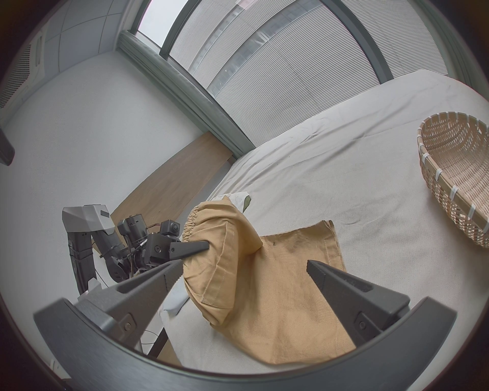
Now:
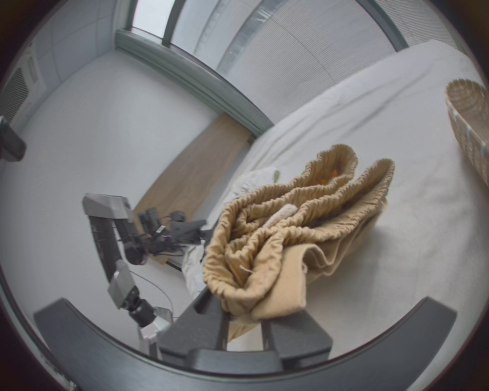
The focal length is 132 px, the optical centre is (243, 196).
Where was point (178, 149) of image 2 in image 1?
[158, 162]
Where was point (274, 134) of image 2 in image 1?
[252, 158]
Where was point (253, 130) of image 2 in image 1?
[234, 151]
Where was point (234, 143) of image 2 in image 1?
[215, 162]
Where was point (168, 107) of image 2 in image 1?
[155, 118]
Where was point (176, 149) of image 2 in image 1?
[156, 162]
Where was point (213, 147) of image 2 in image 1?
[193, 164]
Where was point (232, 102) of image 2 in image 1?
[217, 122]
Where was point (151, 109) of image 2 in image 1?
[137, 118]
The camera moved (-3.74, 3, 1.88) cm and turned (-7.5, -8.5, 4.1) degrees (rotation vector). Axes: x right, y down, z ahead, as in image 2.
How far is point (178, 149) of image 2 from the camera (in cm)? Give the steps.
In image 1: (158, 162)
Lens distortion: too large to triangulate
Depth ≈ 104.3 cm
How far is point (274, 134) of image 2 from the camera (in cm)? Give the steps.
In image 1: (252, 158)
Lens distortion: small
Corrected for the turn = (252, 158) rotated by (7.5, 8.5, -4.1) degrees = (269, 136)
Parallax in x = 269 - 274 = -5 px, too small to triangulate
Depth ≈ 94.0 cm
